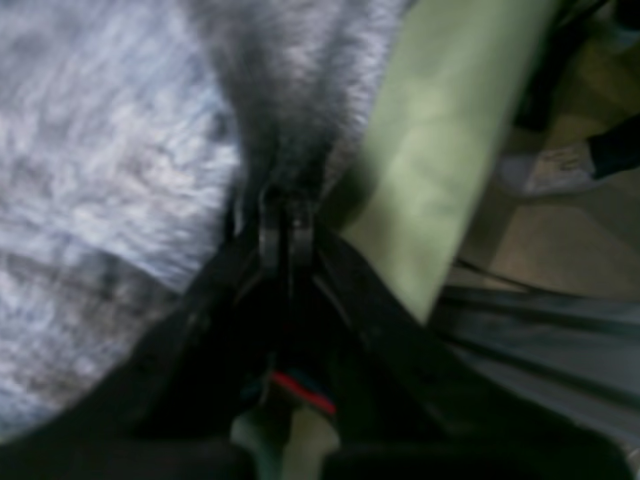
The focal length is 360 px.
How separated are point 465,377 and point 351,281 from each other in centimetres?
3.1

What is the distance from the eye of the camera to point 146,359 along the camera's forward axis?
0.200ft

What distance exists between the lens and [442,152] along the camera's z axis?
5.88 inches

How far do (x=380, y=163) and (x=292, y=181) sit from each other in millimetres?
41

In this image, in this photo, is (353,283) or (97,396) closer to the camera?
(97,396)

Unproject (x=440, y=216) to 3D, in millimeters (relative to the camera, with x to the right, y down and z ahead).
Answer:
(47, -9, 148)

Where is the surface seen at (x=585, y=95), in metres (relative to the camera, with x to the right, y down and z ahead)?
(0.728, -0.400, 1.057)

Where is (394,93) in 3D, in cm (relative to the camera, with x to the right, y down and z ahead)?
(2.9, -5.8, 14.5)

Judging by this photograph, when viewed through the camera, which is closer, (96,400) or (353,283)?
(96,400)

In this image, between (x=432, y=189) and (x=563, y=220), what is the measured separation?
109.3 cm

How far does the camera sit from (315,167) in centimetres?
12.4

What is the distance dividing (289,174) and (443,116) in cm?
7.2

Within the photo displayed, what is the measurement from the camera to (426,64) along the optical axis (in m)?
0.149

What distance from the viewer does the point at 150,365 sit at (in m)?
0.060

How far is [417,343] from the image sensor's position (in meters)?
0.066

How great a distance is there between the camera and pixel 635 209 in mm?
1089

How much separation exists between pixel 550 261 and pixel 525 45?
103.0 cm

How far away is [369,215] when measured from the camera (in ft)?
0.462

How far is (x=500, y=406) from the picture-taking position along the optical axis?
5.4cm
